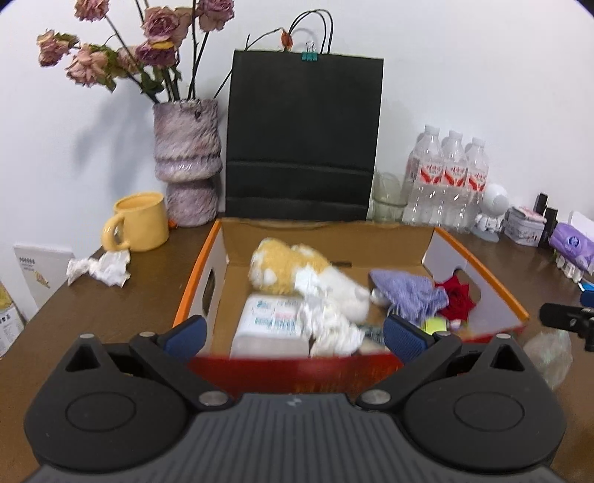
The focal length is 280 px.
[request] Is the wipes pack at (271, 320) set back farther from the camera than the black paper bag at (302, 138)? (Y/N)
[reply] N
[request] How much distance separates the camera from the crumpled tissue at (100, 266) (cm)? A rough figure will do.
[reply] 34
[request] distance from camera to the red rose at (454, 297) (cm)? A rough figure will do.
[reply] 28
[request] Who's farther from the camera here, the purple pouch at (408, 294) or the yellow mug at (137, 221)?
[reply] yellow mug
[request] Under 19 centimeters from the camera, the surface at (90, 78)? (Y/N)
[reply] N
[request] I'd like to know which is nearer the camera: the surface at (165, 137) or the surface at (348, 311).
[reply] surface at (348, 311)
[request] From where this photo was taken, how far away is the surface at (528, 220) (cm)? A rough figure will do.
[reply] 52
[request] The red rose at (454, 297) from the crumpled tissue at (100, 266), distance (cm)? A rough figure will do.
[reply] 48
